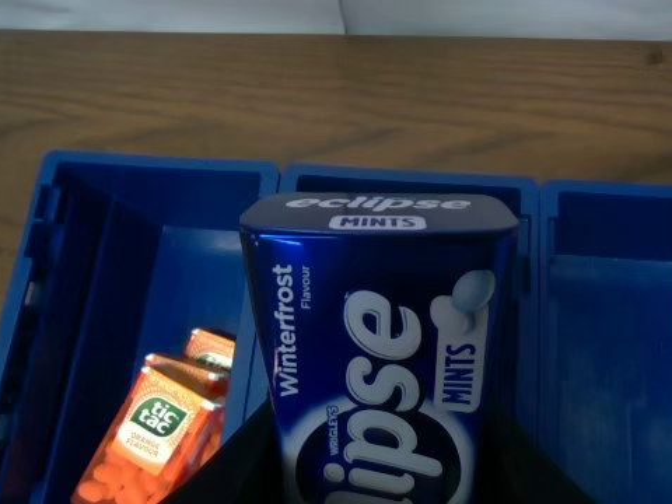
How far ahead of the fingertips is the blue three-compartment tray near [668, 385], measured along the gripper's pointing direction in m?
0.097 m.
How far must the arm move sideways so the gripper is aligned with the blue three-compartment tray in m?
Right: 0.134 m.
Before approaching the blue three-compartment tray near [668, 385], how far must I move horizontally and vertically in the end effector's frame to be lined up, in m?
Right: 0.134 m; down: 0.088 m.
